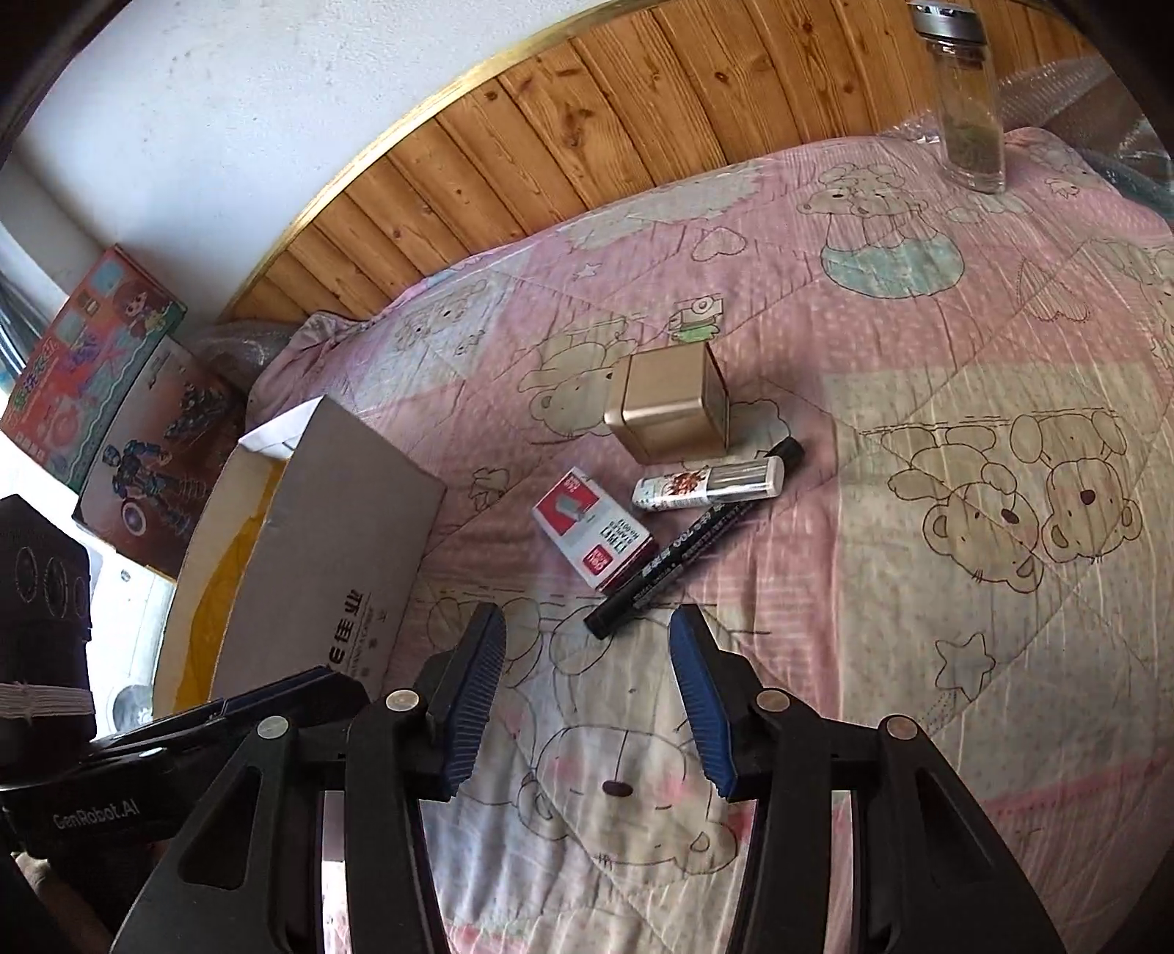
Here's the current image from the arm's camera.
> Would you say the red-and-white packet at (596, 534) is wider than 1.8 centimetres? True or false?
true
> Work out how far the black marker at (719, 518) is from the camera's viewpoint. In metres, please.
approx. 0.20 metres
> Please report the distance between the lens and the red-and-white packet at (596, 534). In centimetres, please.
approx. 23 centimetres
